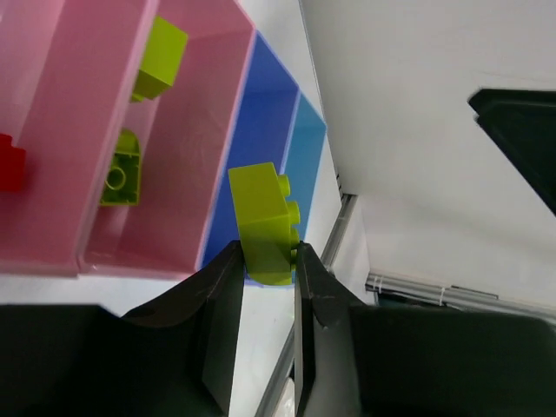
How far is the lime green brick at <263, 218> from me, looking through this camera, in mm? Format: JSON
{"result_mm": 126}
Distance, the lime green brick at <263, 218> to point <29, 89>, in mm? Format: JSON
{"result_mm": 143}
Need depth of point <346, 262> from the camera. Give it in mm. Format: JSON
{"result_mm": 689}
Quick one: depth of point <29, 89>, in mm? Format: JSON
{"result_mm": 171}
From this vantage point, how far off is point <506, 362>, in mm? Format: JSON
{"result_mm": 31}
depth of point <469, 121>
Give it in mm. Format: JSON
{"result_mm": 516}
